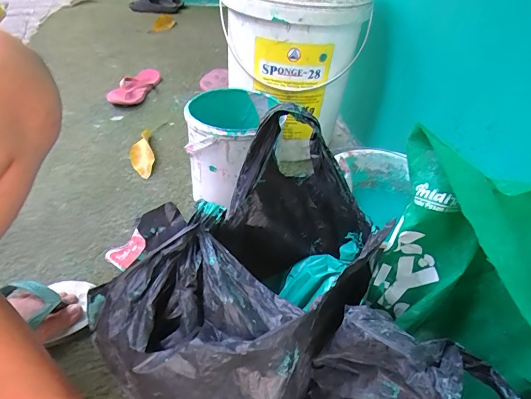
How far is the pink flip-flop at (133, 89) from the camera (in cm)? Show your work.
Opposite edges: (153, 68), (117, 105)
Real size ≈ 15.5 cm
Size in pixels = √((153 - 117)² + (105 - 68)²) = 52 px
Focal length ≈ 380 px
Depth = focal length × real size / size in pixels = 380 × 15.5 / 52 = 113.3 cm
